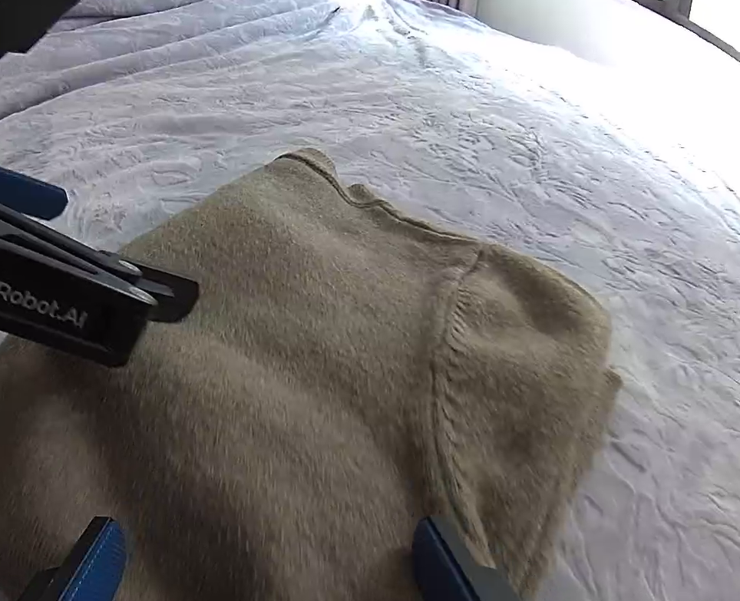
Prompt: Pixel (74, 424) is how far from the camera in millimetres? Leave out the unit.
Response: 123

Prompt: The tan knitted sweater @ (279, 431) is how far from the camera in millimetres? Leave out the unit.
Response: 128

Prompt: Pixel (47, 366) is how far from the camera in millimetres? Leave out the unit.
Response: 134

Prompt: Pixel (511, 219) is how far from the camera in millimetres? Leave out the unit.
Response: 335

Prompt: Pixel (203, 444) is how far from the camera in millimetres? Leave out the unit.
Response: 119

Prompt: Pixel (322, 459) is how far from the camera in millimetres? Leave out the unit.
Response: 125

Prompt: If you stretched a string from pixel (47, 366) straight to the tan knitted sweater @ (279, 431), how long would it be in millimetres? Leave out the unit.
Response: 86

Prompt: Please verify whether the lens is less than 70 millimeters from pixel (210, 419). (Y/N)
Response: N

